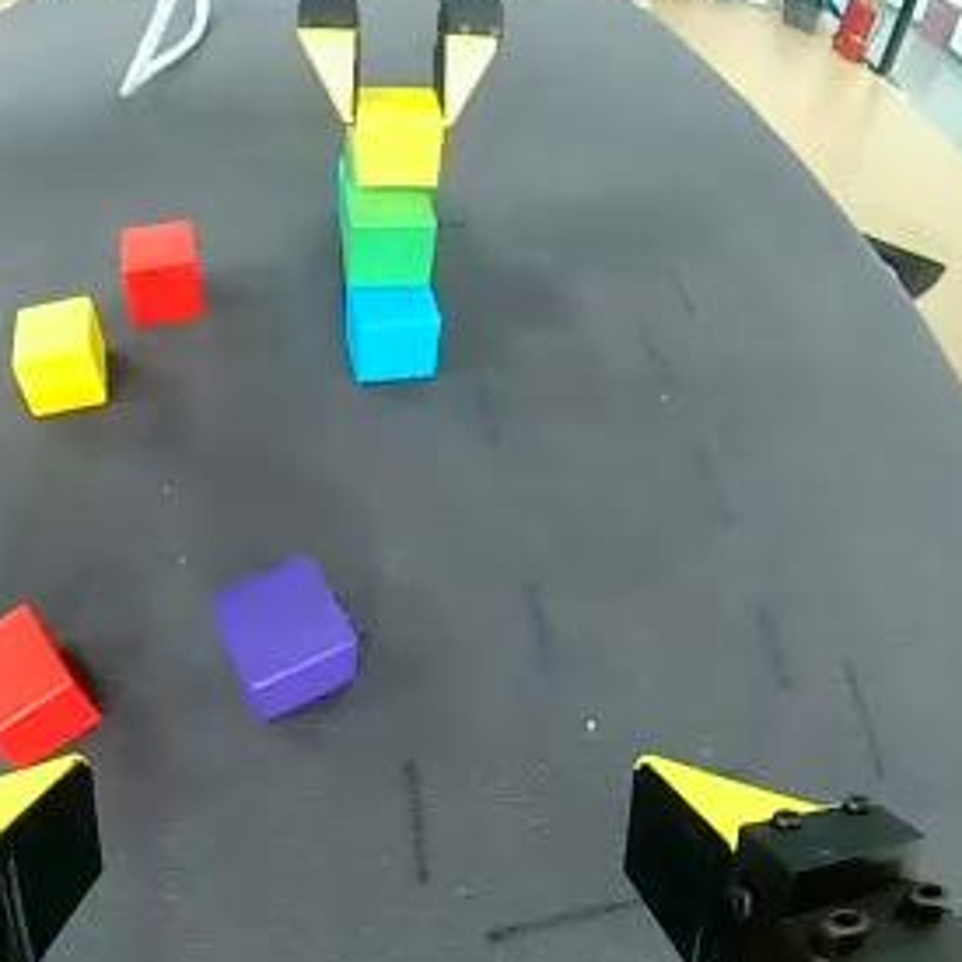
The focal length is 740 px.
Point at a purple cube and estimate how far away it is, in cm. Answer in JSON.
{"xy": [292, 641], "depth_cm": 18.6}
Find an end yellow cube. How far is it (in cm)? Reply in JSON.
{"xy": [404, 117], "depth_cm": 23.4}
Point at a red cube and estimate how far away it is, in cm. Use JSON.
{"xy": [22, 694], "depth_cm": 17.1}
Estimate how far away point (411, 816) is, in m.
0.191
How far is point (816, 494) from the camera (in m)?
0.264
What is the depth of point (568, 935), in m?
0.173
